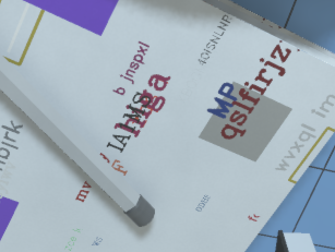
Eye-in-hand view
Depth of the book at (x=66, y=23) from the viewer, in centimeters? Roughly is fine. ~15 centimeters
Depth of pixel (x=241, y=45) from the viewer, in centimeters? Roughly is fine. ~15 centimeters
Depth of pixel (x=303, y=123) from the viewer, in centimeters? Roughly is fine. ~17 centimeters
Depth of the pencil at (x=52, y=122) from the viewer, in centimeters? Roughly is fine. ~15 centimeters
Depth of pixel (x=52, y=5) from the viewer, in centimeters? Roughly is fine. ~14 centimeters
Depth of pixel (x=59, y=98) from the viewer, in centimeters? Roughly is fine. ~16 centimeters
